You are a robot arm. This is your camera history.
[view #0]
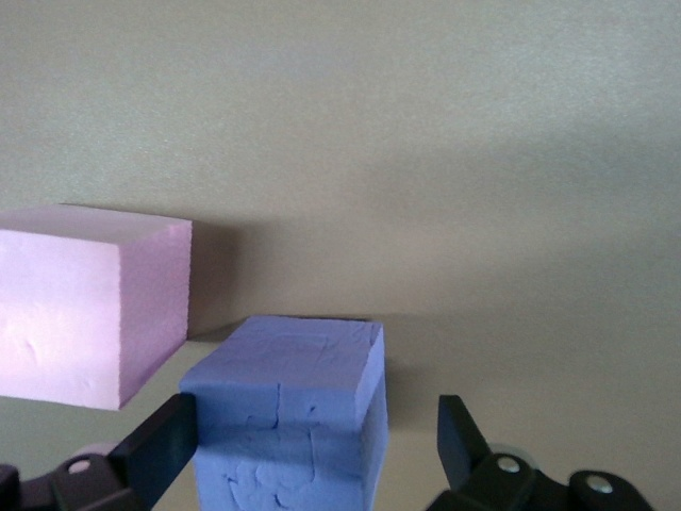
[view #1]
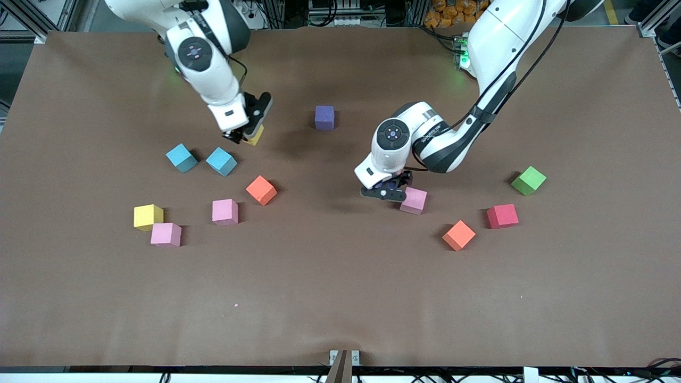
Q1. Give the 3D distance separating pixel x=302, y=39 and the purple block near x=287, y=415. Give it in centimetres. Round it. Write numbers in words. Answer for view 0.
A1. fifteen centimetres

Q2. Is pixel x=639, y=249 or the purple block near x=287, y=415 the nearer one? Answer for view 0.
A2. the purple block near x=287, y=415

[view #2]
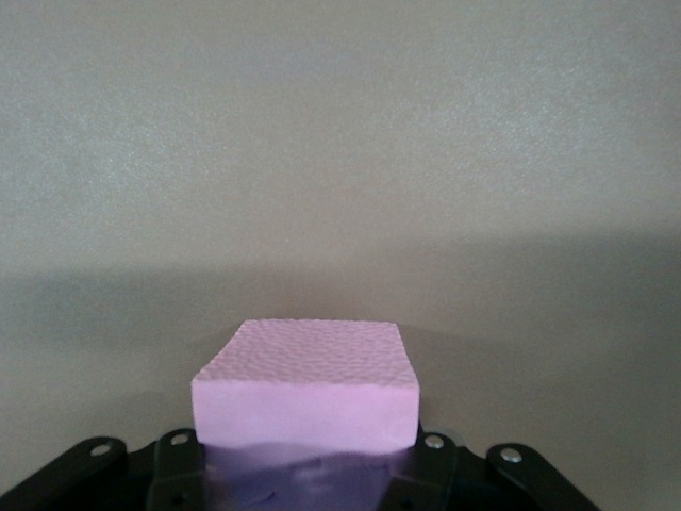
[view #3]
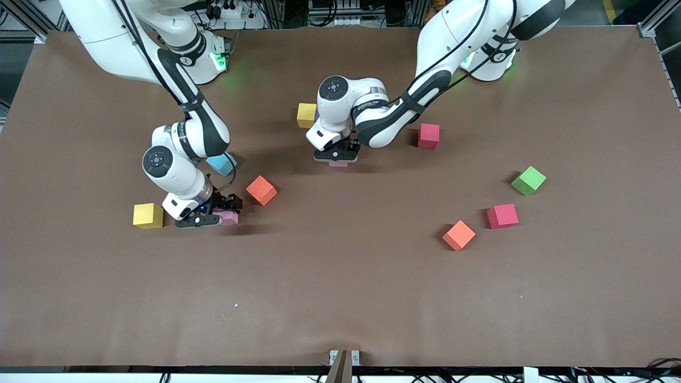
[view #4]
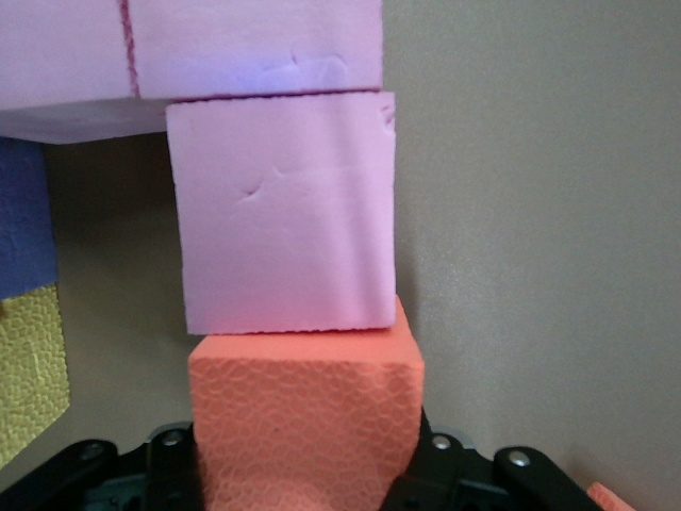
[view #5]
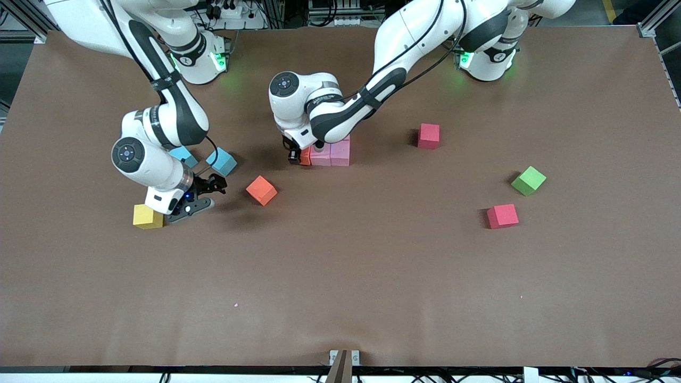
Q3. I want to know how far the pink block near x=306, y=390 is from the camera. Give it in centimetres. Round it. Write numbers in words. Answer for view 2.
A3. ten centimetres

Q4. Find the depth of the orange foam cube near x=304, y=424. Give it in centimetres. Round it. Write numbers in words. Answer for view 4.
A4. eleven centimetres

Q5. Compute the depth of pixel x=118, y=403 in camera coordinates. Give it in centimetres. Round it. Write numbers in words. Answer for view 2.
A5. seventeen centimetres

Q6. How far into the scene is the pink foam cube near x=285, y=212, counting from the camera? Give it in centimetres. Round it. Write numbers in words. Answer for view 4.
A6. eleven centimetres

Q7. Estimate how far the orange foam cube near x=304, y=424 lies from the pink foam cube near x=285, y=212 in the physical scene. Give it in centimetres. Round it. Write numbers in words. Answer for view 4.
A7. six centimetres

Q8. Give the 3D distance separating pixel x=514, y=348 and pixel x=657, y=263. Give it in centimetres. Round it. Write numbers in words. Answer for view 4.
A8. seven centimetres

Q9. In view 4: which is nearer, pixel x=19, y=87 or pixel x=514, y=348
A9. pixel x=19, y=87

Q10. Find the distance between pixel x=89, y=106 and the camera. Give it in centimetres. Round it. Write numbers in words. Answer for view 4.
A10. eleven centimetres

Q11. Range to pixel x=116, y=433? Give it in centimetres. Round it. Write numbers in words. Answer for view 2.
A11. seventeen centimetres

